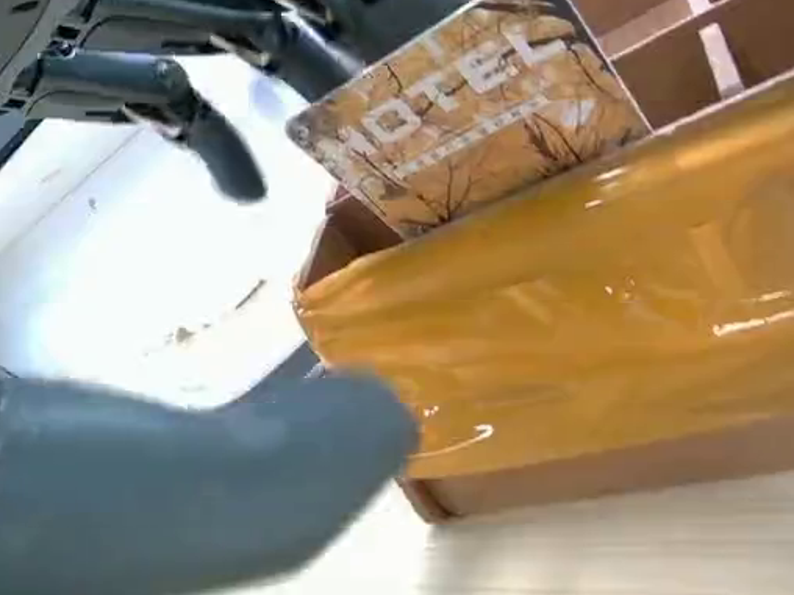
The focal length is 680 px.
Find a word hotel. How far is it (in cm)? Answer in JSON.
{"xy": [471, 102], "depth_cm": 11.7}
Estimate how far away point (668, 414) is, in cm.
13.7
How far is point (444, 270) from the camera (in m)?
0.138
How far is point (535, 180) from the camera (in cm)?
13.0
